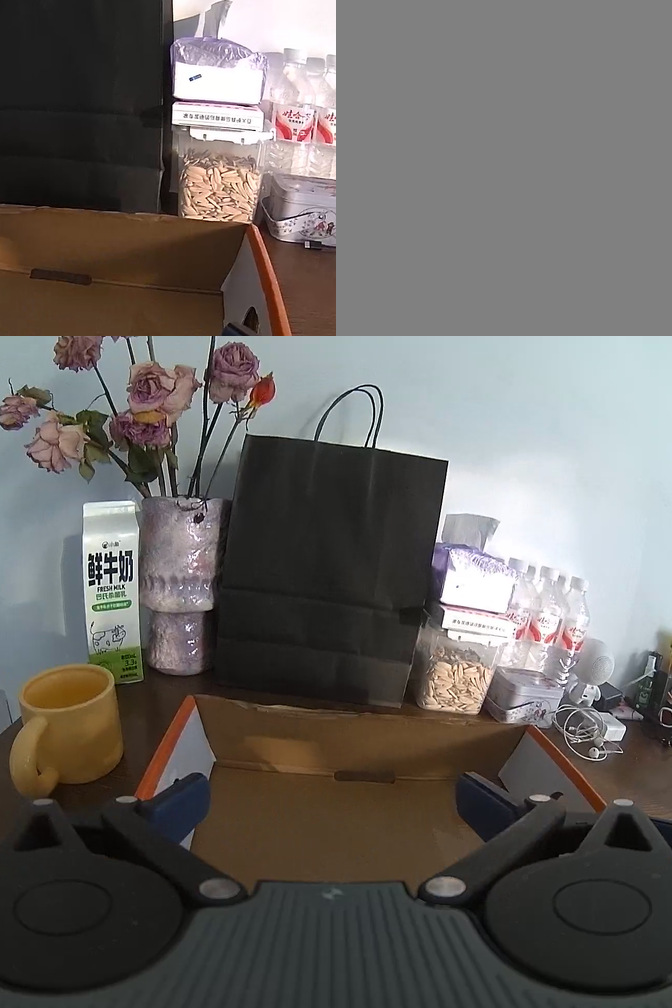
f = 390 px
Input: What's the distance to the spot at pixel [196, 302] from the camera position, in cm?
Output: From the viewpoint of this photo, the spot at pixel [196, 302] is 32.0 centimetres away.
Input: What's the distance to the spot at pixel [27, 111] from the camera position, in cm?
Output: From the viewpoint of this photo, the spot at pixel [27, 111] is 48.8 centimetres away.
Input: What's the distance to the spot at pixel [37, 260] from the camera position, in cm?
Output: From the viewpoint of this photo, the spot at pixel [37, 260] is 33.6 centimetres away.
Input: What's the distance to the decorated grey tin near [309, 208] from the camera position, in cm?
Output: From the viewpoint of this photo, the decorated grey tin near [309, 208] is 44.3 centimetres away.
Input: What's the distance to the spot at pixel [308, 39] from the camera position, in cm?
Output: From the viewpoint of this photo, the spot at pixel [308, 39] is 51.6 centimetres away.
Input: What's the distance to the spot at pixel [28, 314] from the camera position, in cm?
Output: From the viewpoint of this photo, the spot at pixel [28, 314] is 28.4 centimetres away.
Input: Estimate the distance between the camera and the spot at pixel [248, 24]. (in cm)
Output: From where the picture was taken, the spot at pixel [248, 24] is about 52.2 centimetres away.
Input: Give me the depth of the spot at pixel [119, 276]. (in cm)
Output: The camera sees the spot at pixel [119, 276] at a depth of 33.5 centimetres.
